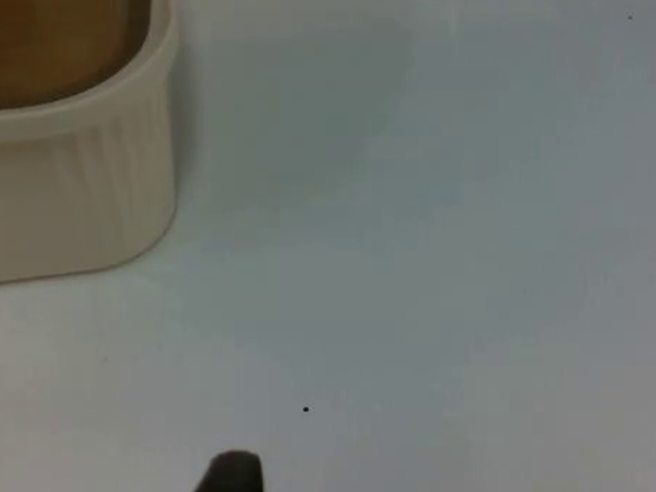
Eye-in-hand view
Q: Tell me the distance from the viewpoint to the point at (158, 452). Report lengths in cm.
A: 42 centimetres
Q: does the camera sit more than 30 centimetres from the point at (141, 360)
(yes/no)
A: yes
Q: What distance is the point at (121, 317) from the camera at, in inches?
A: 19 inches
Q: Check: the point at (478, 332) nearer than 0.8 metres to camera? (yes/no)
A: yes
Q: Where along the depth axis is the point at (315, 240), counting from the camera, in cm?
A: 51 centimetres
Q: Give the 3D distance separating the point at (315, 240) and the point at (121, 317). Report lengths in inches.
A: 5 inches
